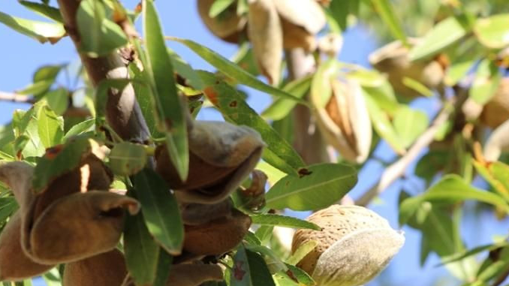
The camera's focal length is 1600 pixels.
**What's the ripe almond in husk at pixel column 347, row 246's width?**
Approximately 28 mm.

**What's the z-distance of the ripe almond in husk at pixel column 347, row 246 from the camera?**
Approximately 544 mm.

